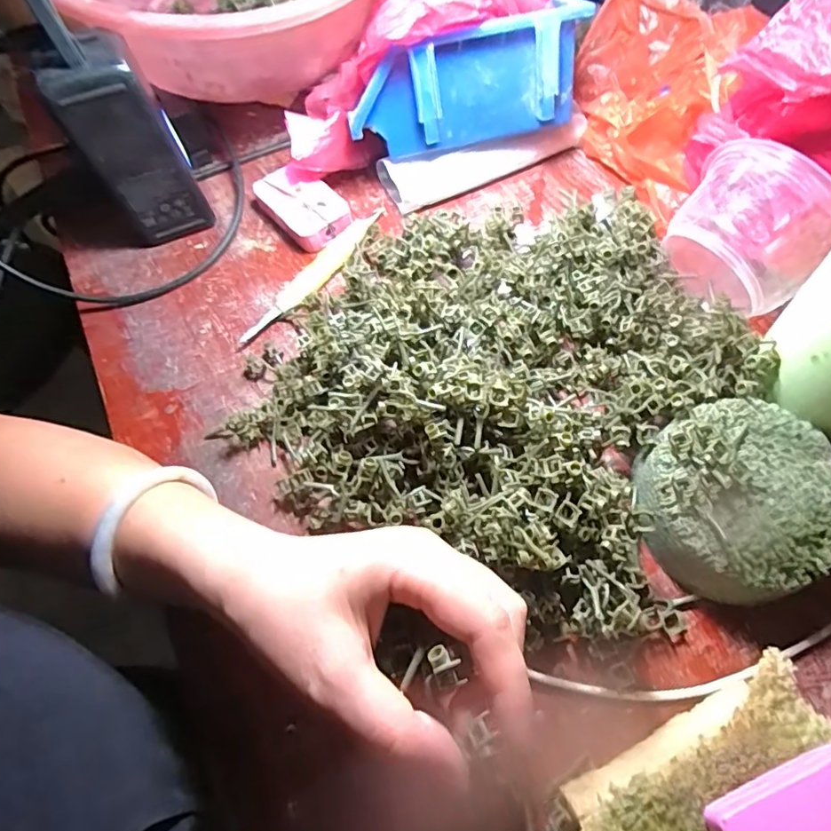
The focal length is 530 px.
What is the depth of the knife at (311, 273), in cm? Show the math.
Edges: (240, 348), (381, 210)
True size across the line of sight ≈ 14.5 cm
Apparent size = √((381 - 240)² + (348 - 210)²) = 197 px
Depth = focal length · true size / apparent size = 530 · 14.5 / 197 = 39.0 cm
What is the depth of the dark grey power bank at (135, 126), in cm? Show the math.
Edges: (79, 34), (204, 230)
True size across the line of sight ≈ 15.8 cm
Apparent size = √((204 - 79)² + (230 - 34)²) = 232 px
Depth = focal length · true size / apparent size = 530 · 15.8 / 232 = 36.1 cm
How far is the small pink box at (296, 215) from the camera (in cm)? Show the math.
Edges: (271, 173), (335, 236)
True size across the line of sight ≈ 7.0 cm
Apparent size = √((335 - 271)² + (236 - 173)²) = 90 px
Depth = focal length · true size / apparent size = 530 · 7.0 / 90 = 41.2 cm
